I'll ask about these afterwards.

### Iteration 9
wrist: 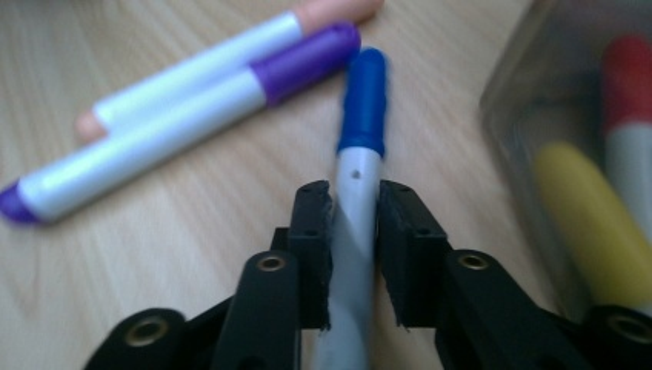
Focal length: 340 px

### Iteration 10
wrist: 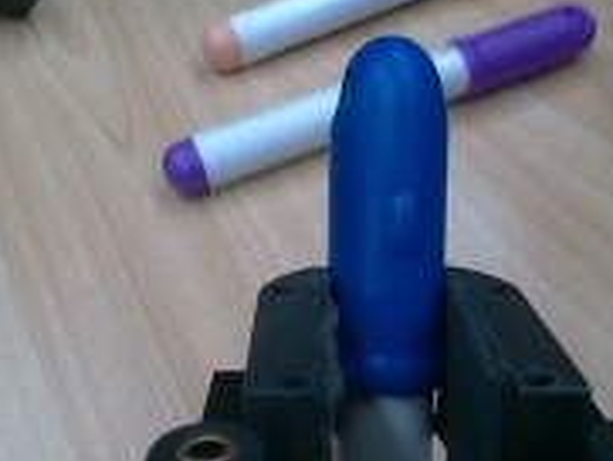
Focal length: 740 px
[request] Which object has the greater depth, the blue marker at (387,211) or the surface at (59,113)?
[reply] the surface at (59,113)
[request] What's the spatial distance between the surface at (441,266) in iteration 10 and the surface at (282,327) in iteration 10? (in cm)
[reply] roughly 2.7 centimeters
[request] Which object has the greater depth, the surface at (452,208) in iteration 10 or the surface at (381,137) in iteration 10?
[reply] the surface at (452,208) in iteration 10
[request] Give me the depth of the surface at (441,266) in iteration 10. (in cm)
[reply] roughly 10.2 centimeters
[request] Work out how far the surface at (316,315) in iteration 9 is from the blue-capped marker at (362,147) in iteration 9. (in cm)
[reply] roughly 4.8 centimeters
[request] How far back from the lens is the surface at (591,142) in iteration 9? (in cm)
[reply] roughly 12.4 centimeters
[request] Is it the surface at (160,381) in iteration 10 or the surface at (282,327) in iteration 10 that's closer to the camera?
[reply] the surface at (282,327) in iteration 10
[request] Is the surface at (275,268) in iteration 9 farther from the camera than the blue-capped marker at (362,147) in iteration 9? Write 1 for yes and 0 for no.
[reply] 0
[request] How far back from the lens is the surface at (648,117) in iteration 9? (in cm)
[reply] roughly 11.1 centimeters
